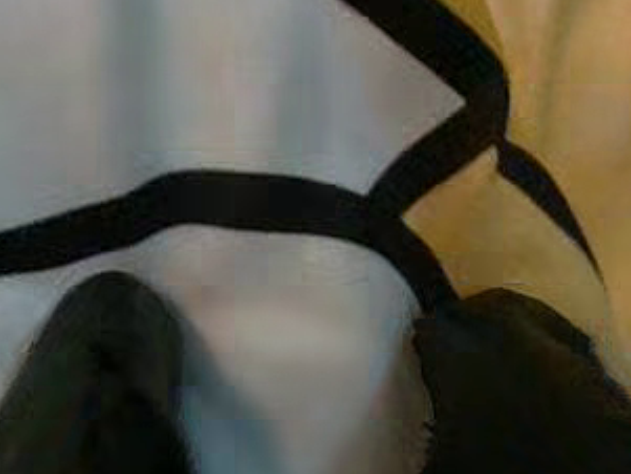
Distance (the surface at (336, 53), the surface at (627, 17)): 45mm
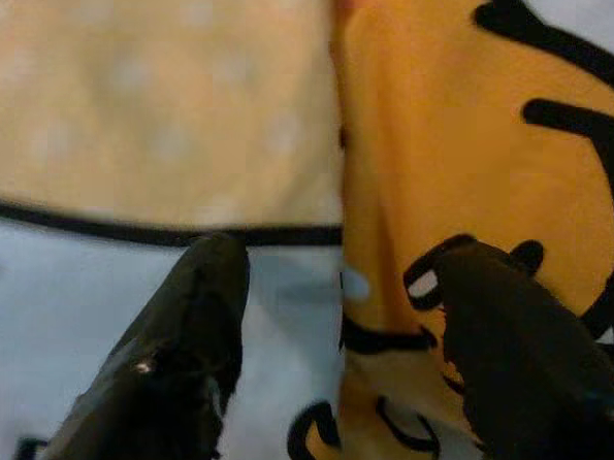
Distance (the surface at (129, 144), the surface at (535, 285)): 106mm
